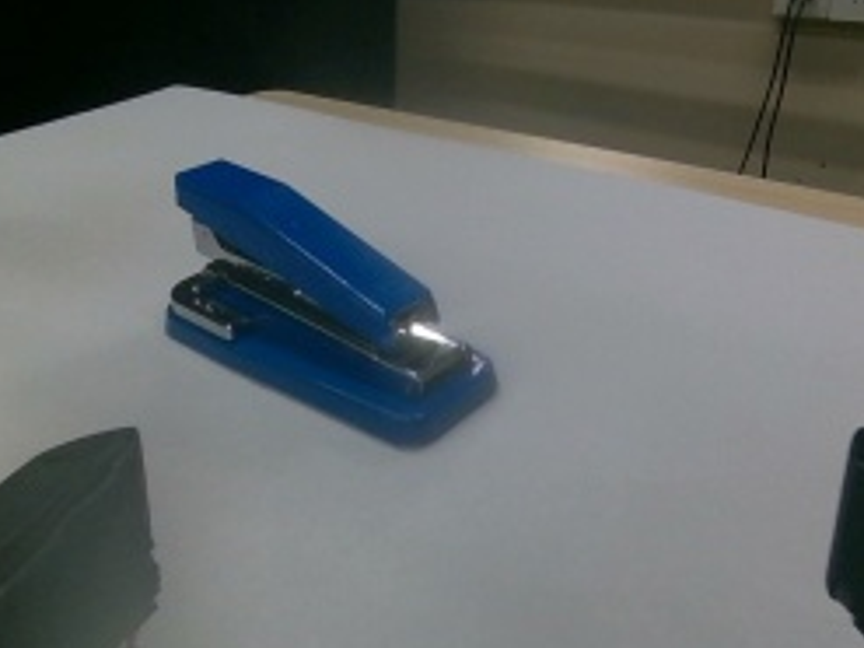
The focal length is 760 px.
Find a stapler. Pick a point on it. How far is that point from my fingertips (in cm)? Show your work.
Where the fingertips would meet: pixel (478, 453), depth ≈ 11.2 cm
Stapler: pixel (299, 309), depth ≈ 26.6 cm
Forward = object depth − fingertip depth = 26.6 − 11.2 = 15.4 cm
Right of the fingertips ≈ -5.1 cm
Down from the fingertips ≈ -4.1 cm
Straight-line distance = √(forward² + right² + down²) = √(15.4² + (-5.1)² + (-4.1)²) = 16.7 cm
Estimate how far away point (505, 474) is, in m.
0.228
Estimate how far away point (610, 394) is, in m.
0.260
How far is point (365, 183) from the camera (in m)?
0.433
